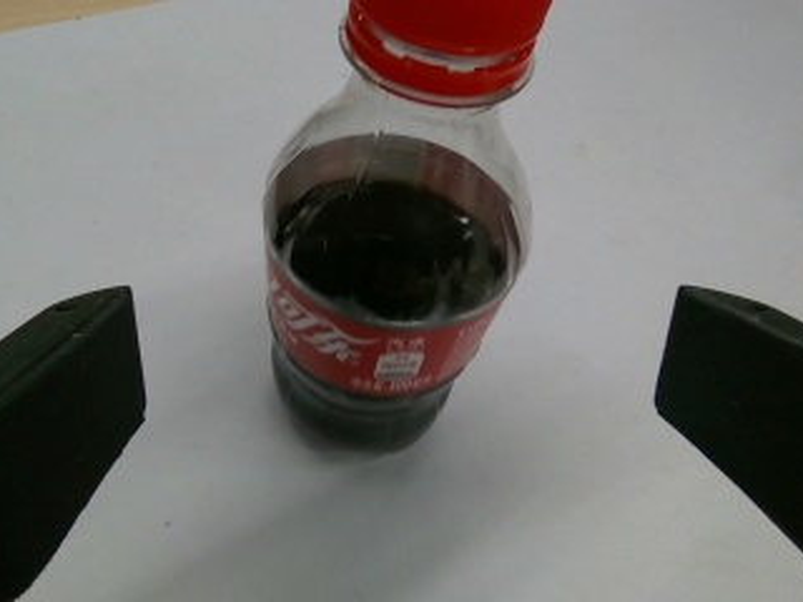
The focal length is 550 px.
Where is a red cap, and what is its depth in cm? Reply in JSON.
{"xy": [447, 48], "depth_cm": 9.7}
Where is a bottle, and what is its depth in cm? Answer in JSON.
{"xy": [397, 201], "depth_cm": 12.0}
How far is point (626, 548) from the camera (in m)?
0.188
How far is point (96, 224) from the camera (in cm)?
24.1
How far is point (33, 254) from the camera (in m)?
0.230
